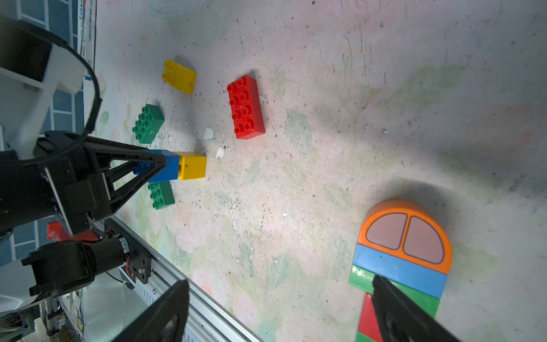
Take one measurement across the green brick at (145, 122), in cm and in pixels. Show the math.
Real size ≈ 4.1 cm
Edge pixels: (138, 119), (158, 129)
Size in pixels = √((158 - 138)² + (129 - 119)²) = 22 px
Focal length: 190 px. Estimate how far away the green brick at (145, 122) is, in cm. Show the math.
Distance = focal length × real size / size in pixels = 190 × 4.1 / 22 = 35.4 cm
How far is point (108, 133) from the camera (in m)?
0.466
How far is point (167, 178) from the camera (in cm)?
25.5
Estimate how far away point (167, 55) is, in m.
0.328
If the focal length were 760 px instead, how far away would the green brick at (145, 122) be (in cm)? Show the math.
Distance = focal length × real size / size in pixels = 760 × 4.1 / 22 = 141.6 cm
